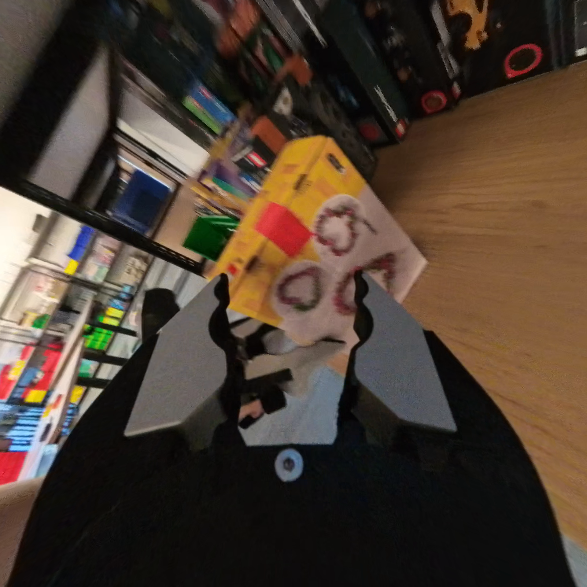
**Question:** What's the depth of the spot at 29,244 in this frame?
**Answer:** approximately 472.3 cm

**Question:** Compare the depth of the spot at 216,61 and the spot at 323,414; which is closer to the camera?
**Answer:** the spot at 216,61

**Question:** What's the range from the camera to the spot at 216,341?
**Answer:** approximately 9.1 cm

